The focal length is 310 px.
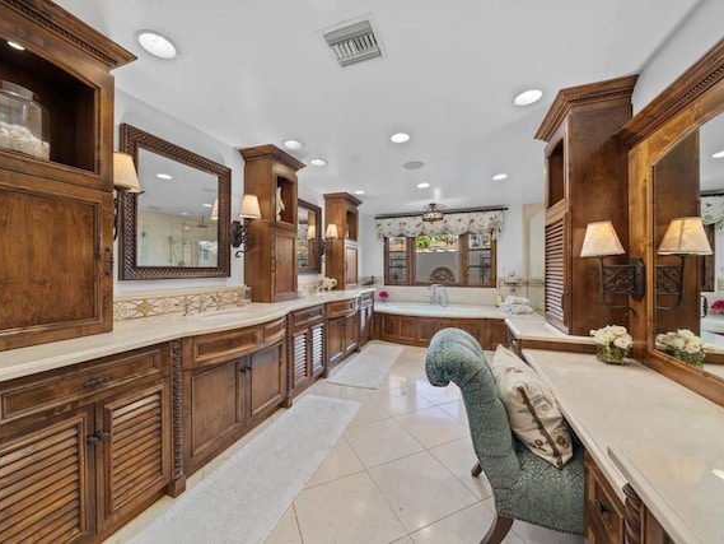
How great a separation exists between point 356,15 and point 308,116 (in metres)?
0.96

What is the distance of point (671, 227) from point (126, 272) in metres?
3.08

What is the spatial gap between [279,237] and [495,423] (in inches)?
98.3

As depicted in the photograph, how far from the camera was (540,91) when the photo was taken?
6.47 ft

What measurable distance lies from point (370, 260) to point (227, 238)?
11.7 ft

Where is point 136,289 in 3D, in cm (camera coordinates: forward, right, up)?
(211, -152, -12)

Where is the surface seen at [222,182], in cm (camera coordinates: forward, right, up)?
(279, -125, 79)

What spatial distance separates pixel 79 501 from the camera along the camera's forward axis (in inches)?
51.2

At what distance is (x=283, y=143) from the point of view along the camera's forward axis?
281cm

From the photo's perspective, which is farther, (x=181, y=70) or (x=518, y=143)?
(x=518, y=143)

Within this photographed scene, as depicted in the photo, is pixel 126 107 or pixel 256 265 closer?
pixel 126 107

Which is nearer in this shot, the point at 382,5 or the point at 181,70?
the point at 382,5

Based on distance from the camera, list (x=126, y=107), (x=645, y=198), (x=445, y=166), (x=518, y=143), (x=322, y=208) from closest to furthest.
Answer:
(x=645, y=198)
(x=126, y=107)
(x=518, y=143)
(x=445, y=166)
(x=322, y=208)

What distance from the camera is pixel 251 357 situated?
2262 mm

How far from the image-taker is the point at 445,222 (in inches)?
216

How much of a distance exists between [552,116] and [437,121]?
30.1 inches

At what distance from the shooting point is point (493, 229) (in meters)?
5.25

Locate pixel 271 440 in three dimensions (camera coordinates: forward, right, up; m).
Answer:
(2.23, -0.64, -1.19)

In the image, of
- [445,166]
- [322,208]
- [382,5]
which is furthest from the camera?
[322,208]

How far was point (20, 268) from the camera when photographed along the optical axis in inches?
53.7

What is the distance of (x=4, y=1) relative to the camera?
50.2 inches

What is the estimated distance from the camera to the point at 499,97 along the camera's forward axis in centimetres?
204

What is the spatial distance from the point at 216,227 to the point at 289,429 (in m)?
1.78
